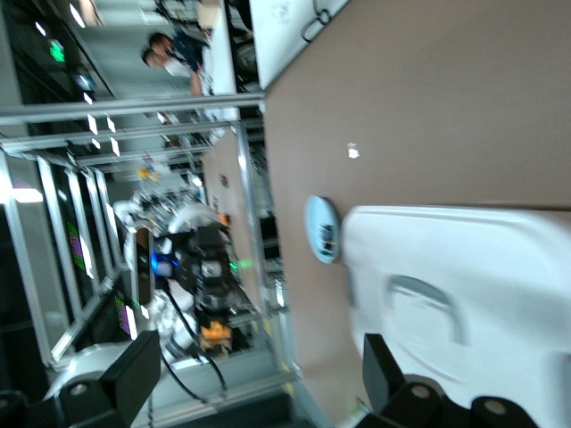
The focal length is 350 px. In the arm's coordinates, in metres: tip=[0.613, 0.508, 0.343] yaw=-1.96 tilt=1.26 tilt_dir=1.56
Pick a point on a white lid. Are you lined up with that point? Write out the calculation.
White lid: at (464, 267)
Going straight down, the gripper lands at: (532, 265)
Gap right in the picture ≈ -0.052 m
Gap up in the picture ≈ -0.040 m
Picture right, in the arm's axes = (cos(yaw), sin(yaw)) = (cos(-1.96), sin(-1.96)) = (-0.379, -0.925)
Picture up, in the arm's axes = (-sin(yaw), cos(yaw)) = (0.925, -0.379)
Move = gap right × picture right + gap up × picture up = -0.052 × (-0.379, -0.925) + (-0.040) × (0.925, -0.379) = (-0.017, 0.063) m
Goal = tip + move = (0.613, 0.508) + (-0.017, 0.063) = (0.596, 0.571) m
Distance to move = √((-0.017)² + 0.063²) = 0.065 m
Lined up (within 0.02 m)? 0.065 ≥ 0.02, so no
